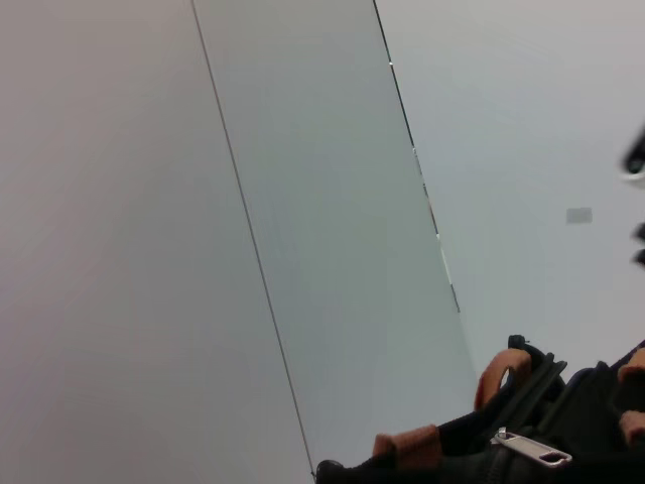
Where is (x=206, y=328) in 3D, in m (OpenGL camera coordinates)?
(-0.095, -0.072, -0.531)

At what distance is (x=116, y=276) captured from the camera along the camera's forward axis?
475mm

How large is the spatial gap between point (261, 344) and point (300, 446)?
0.10 meters

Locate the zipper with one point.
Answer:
[529,449]

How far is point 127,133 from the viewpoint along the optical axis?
520 millimetres

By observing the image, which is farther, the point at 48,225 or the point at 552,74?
the point at 552,74

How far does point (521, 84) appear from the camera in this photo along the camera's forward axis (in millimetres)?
859

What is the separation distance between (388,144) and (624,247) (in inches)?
13.52

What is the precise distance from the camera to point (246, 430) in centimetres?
53.5

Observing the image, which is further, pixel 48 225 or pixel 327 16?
pixel 327 16

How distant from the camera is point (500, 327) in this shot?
90.2 centimetres

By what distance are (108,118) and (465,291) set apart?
1.969ft

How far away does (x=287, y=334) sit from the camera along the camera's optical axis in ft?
2.00

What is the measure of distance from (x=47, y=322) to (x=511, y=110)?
68.4 centimetres

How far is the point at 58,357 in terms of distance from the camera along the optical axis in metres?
0.42

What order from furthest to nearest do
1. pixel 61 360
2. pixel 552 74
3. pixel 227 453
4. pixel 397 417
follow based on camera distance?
1. pixel 552 74
2. pixel 397 417
3. pixel 227 453
4. pixel 61 360

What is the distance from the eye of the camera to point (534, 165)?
86.1 cm

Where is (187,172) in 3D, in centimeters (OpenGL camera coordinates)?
(-11.7, 6.6, -56.3)
